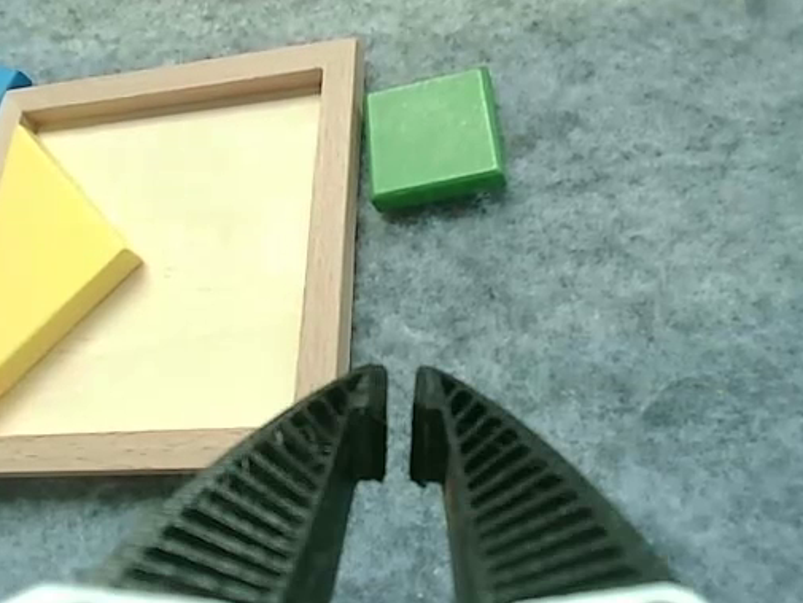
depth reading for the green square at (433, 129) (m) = 0.187
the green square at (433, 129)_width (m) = 0.034
